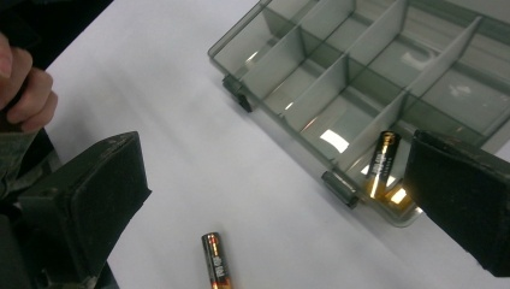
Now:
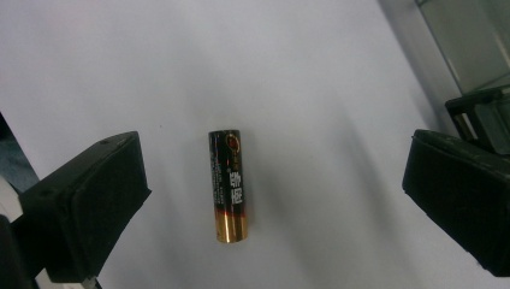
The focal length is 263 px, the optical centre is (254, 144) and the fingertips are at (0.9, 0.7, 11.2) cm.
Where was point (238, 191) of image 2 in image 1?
[220, 268]
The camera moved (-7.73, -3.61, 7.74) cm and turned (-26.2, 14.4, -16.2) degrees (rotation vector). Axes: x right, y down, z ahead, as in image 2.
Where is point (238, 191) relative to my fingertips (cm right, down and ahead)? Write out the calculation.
Match in image 1: (220, 268)
Lens distortion: small
Without the rotation = (220, 268) rotated by (26.2, -14.4, 16.2) degrees = (138, 121)
Shift in x = 138 - 238 = -100 px
Pixels from centre = 138 - 254 = -116 px
Depth = (focal length · move right - pixels from centre · move ahead) / shift = (263 · (-7.73) - (-116) · 7.74) / (-100) = (-2032.99 - (-897.84)) / (-100) = -1135.15 / (-100) = 11.4 cm
Right of the camera = (x - centre x) · depth / focal length = (238 - 254) · 11.4 / 263 = -0.7 cm
Down from the camera = (y - centre y) · depth / focal length = (191 - 144) · 11.4 / 263 = 2.0 cm
From the fingertips = (right, down, depth) - fingertips = (-0.7, 2.0, 11.4) - (0.9, 0.7, 11.2) = (-1.6, 1.3, 0.2) cm
Between the fingers? maybe
